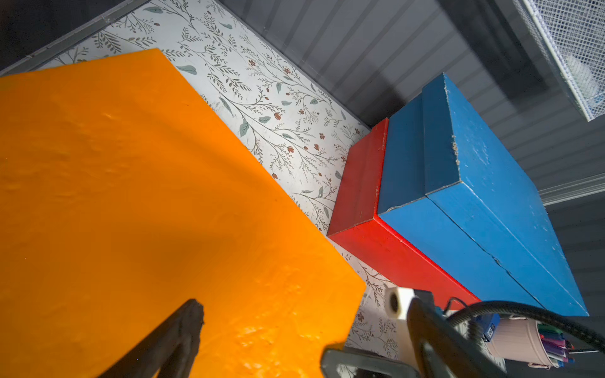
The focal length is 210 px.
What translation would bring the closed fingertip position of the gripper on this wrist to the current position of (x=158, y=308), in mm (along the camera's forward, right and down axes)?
(62, -107, 33)

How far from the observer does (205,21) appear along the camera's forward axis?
431 mm

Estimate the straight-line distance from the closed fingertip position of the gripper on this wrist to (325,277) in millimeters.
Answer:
162

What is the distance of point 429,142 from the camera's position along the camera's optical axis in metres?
0.305

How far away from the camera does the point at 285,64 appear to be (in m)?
0.528

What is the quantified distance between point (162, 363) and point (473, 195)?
29.4cm

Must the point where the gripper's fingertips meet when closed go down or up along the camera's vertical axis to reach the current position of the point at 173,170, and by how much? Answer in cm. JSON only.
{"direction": "up", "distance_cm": 6.6}

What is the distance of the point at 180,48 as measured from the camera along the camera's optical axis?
37.6 cm

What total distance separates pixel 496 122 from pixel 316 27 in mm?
540

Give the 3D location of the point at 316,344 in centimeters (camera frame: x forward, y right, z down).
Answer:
(20.9, 1.4, 14.4)

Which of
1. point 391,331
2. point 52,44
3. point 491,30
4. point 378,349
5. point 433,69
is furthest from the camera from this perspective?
point 433,69

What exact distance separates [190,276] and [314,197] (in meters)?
0.279

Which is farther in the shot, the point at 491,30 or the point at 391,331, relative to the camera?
the point at 491,30

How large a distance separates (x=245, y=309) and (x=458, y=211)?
0.262 meters

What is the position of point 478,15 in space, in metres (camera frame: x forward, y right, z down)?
(0.425, 0.355, -0.327)

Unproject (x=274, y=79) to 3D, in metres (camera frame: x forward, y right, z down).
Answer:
(0.483, -0.064, -0.233)

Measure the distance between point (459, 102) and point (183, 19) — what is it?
51.9cm

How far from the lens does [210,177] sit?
0.221m

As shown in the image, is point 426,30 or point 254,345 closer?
point 254,345

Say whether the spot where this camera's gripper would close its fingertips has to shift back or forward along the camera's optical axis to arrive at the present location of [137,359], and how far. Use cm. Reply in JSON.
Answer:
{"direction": "back", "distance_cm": 3.3}

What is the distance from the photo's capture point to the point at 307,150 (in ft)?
1.508

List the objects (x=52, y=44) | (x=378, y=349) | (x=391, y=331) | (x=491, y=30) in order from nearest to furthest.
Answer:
1. (x=52, y=44)
2. (x=378, y=349)
3. (x=391, y=331)
4. (x=491, y=30)

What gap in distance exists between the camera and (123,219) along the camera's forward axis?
0.165 meters

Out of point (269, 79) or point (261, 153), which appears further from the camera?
point (269, 79)

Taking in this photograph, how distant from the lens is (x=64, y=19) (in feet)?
0.989

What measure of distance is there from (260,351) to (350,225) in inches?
8.69

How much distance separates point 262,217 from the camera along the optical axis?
0.235 m
